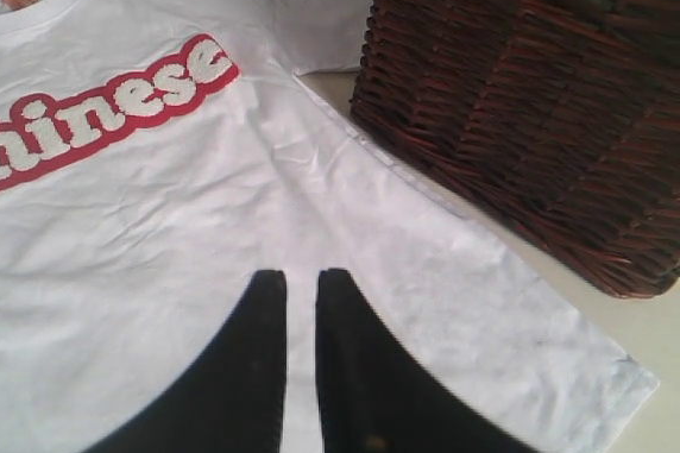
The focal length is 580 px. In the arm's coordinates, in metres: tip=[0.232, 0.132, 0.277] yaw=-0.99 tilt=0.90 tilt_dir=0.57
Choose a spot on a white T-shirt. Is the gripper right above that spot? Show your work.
White T-shirt: at (128, 153)
Going straight down, the gripper lands at: (280, 444)
Gap right in the picture ≈ -0.131 m
Gap up in the picture ≈ 0.215 m
Picture right, in the arm's axes = (cos(yaw), sin(yaw)) = (cos(-0.99), sin(-0.99)) = (0.549, -0.836)
Picture up, in the arm's axes = (-sin(yaw), cos(yaw)) = (0.836, 0.549)
Move = gap right × picture right + gap up × picture up = -0.131 × (0.549, -0.836) + 0.215 × (0.836, 0.549) = (0.108, 0.228) m
Goal = tip + move = (0.232, 0.132) + (0.108, 0.228) = (0.340, 0.360) m
Distance to move = √(0.108² + 0.228²) = 0.252 m
Lined up (within 0.02 m)? 0.252 ≥ 0.02, so no
